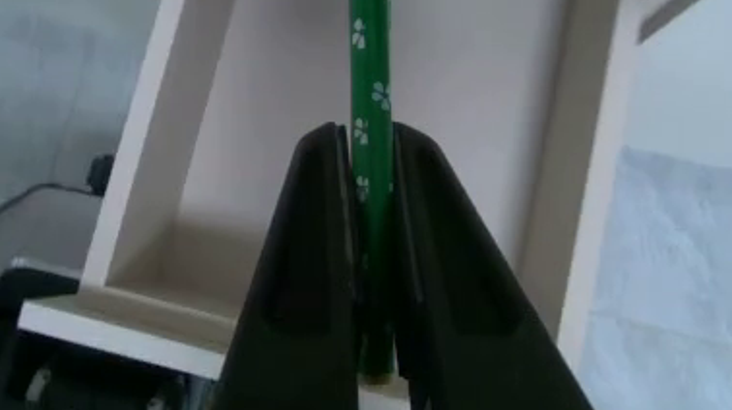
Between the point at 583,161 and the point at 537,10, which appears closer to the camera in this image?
the point at 583,161

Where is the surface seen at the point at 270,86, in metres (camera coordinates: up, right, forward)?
(0.117, -0.094, 0.605)

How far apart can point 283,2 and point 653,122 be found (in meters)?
0.501

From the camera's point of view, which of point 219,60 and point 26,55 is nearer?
point 219,60

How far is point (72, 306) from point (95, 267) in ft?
0.104

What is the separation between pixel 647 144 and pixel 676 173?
0.082 meters

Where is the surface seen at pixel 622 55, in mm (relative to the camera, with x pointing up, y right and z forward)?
(113, 190, 475)

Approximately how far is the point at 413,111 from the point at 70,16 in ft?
1.844

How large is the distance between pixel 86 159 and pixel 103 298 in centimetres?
57.9

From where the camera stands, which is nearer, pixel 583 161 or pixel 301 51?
pixel 583 161

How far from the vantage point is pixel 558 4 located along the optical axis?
23.69 inches

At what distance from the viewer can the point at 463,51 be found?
610 mm

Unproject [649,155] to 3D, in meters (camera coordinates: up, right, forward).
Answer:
(0.076, 0.421, 0.965)

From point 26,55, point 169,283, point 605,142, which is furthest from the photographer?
point 26,55

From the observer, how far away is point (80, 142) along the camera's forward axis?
0.963 meters

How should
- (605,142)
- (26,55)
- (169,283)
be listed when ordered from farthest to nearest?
(26,55) > (169,283) > (605,142)

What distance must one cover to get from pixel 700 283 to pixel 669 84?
404 millimetres

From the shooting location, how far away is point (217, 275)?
1.947 feet

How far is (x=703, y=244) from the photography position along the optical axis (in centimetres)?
96.0

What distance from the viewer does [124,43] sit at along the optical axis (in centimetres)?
97.0

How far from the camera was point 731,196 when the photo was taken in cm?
96.4

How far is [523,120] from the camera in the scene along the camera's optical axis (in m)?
0.605

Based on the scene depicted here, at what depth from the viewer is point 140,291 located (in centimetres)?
50.5
